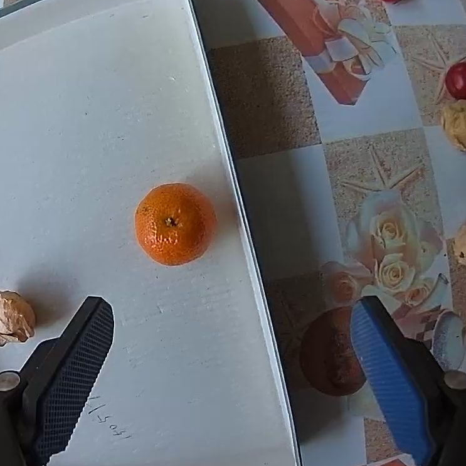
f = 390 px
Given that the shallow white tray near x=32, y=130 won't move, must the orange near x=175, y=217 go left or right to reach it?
left
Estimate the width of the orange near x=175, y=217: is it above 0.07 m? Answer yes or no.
no
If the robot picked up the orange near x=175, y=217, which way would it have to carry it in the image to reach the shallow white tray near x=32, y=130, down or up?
up
